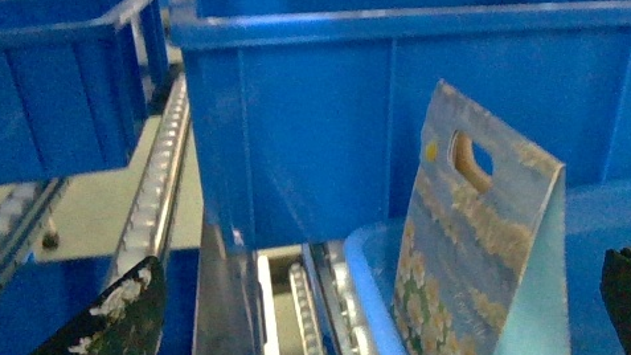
In which lateral direction, left or right, does the blue tray at 316,68 sit relative to the gripper?
My answer: left.
Along the approach direction, how far must the gripper still advance to reach the blue tray at 316,68? (in mm)
About 264 mm.
